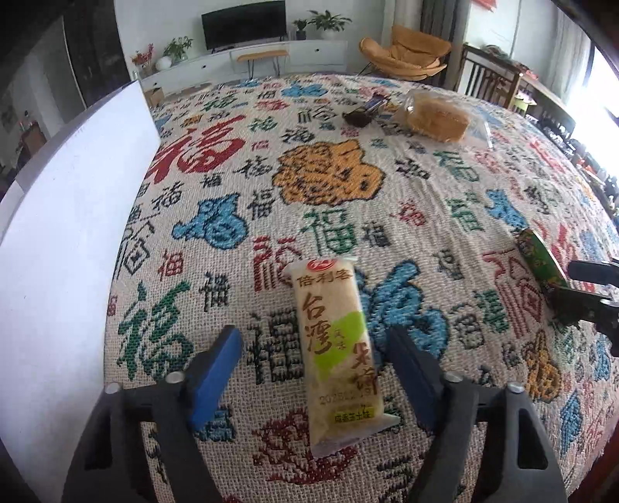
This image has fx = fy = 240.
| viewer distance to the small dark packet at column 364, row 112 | 8.8 in. |
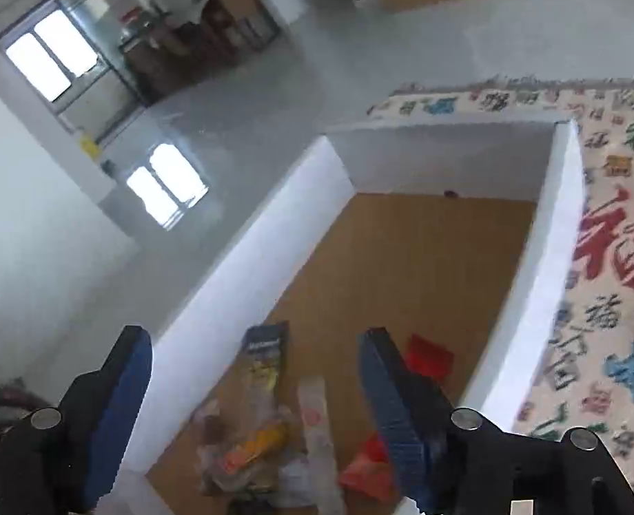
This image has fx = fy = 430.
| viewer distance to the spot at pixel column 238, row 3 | 140.4 in. |
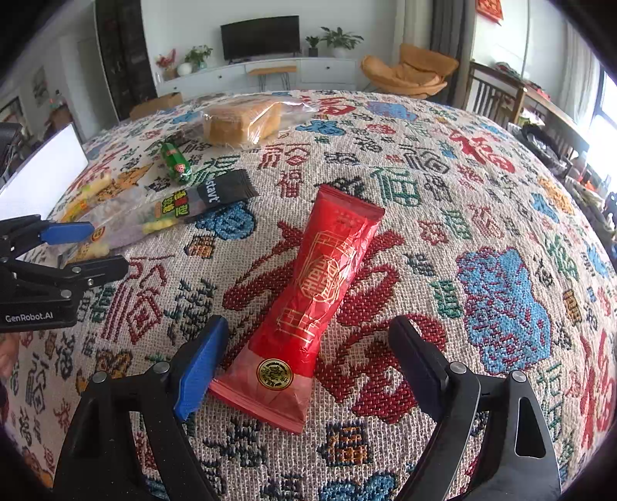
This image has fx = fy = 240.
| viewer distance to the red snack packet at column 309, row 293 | 4.1 in. |
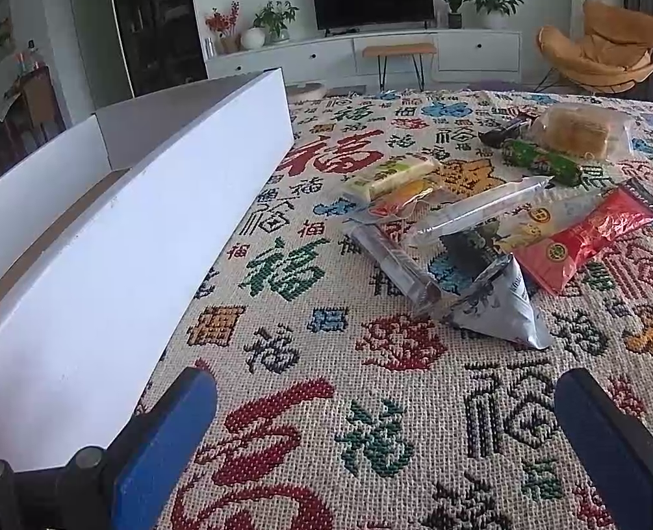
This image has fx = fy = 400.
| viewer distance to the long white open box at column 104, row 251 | 7.4 in. |
